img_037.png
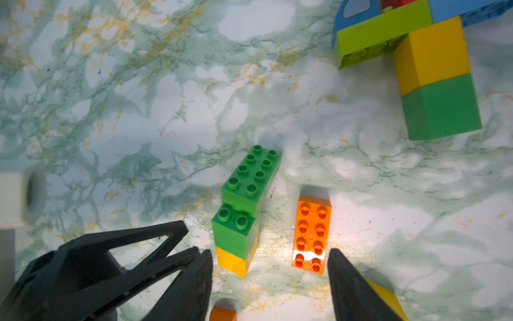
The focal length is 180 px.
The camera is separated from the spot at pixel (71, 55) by 26.2 centimetres.
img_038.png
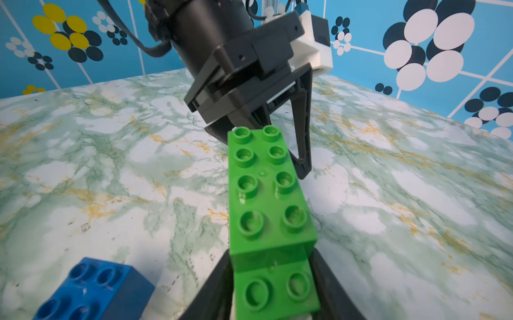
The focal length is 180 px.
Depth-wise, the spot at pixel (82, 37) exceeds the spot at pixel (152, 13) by 27.3 centimetres.
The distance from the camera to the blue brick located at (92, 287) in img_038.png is 9.7 centimetres.
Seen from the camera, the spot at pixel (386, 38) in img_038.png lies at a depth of 40.3 centimetres.
